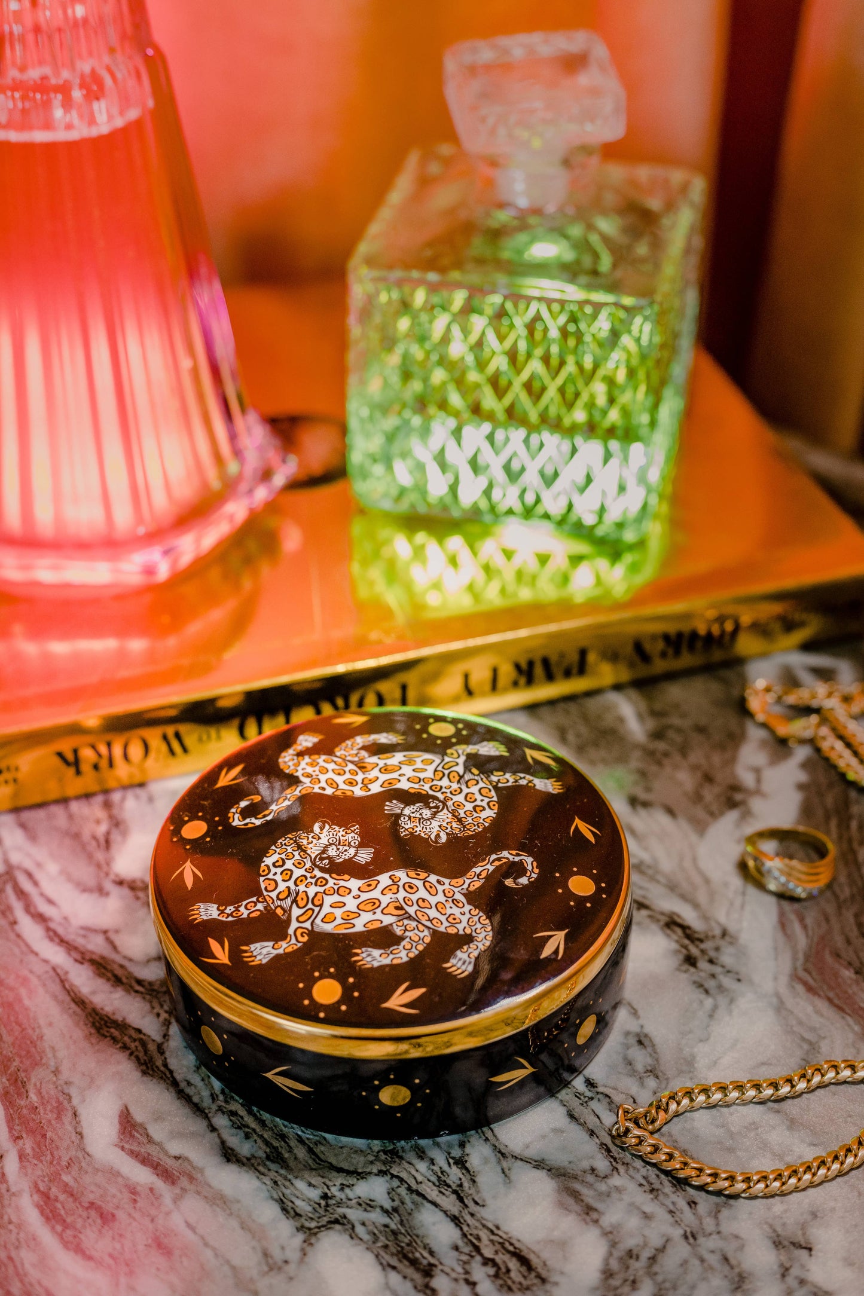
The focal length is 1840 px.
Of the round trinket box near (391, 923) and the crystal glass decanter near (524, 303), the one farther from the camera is the crystal glass decanter.
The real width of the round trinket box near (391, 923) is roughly 0.100 meters.
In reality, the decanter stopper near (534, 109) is 0.048 meters wide.
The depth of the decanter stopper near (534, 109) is 0.479 meters.
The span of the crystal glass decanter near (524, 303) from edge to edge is 0.094 meters.
